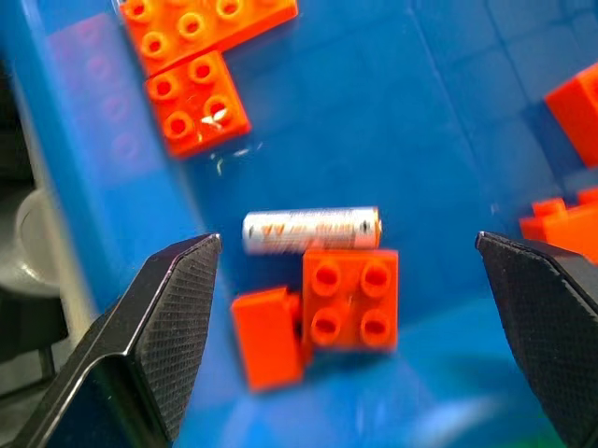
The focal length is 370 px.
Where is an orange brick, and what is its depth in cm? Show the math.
Pixel: (198, 107)
Endpoints: (180, 65), (212, 145)
Size in the image = √((212 - 180)² + (145 - 65)²) = 86 px
True size ≈ 3.1 cm
Depth = focal length × true size / size in the image = 370 × 3.1 / 86 = 13.3 cm
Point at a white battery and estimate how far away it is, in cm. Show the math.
Pixel: (291, 231)
Endpoints: (243, 233), (381, 227)
Size in the image = √((381 - 243)² + (233 - 227)²) = 138 px
True size ≈ 4.7 cm
Depth = focal length × true size / size in the image = 370 × 4.7 / 138 = 12.6 cm
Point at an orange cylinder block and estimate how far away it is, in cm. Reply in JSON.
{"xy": [570, 229], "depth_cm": 12.2}
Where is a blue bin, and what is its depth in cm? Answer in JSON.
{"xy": [402, 106], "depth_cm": 14.1}
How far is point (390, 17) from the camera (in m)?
0.14
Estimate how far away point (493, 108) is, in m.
0.14
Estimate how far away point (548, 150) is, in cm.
13.7
